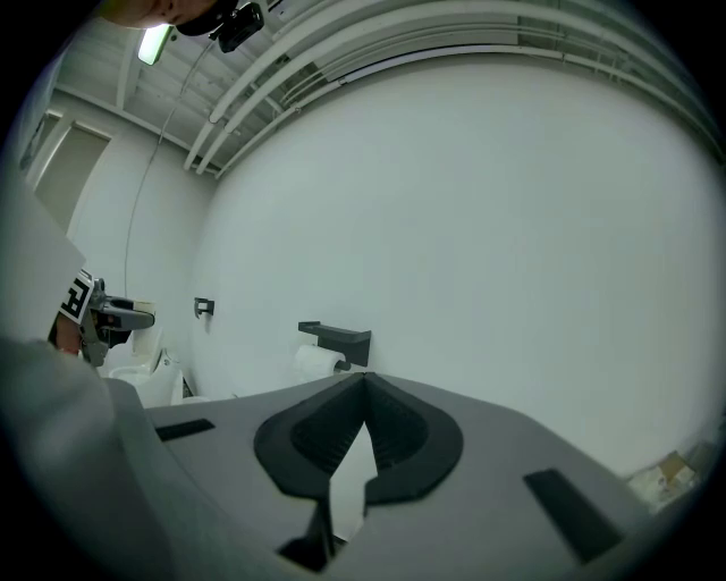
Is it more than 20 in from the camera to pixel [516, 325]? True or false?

False

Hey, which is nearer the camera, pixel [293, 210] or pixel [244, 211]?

Pixel [293, 210]

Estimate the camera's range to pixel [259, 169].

41.2 in

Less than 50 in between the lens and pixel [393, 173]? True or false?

True

